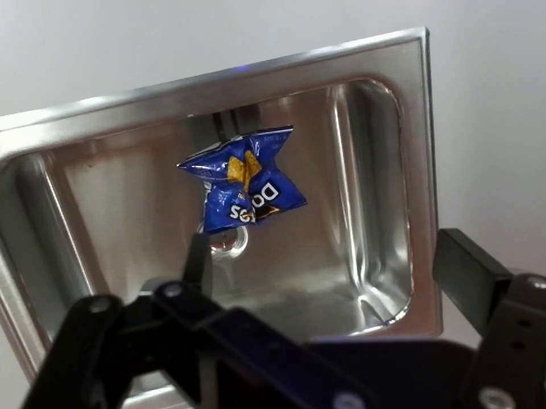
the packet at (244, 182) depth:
464 mm
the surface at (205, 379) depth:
98 mm
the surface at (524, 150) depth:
484 mm
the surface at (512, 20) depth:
435 mm
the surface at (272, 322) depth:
595 mm
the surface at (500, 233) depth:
515 mm
